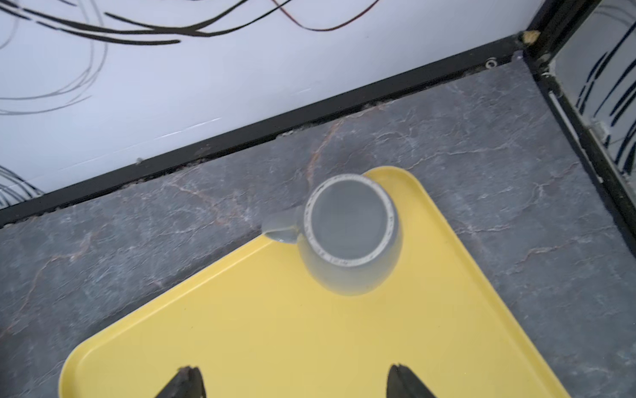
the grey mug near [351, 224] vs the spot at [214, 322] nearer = grey mug near [351, 224]
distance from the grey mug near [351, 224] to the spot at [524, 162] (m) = 0.204
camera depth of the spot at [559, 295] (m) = 0.241
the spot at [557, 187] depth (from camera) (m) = 0.268
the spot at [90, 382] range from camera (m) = 0.247
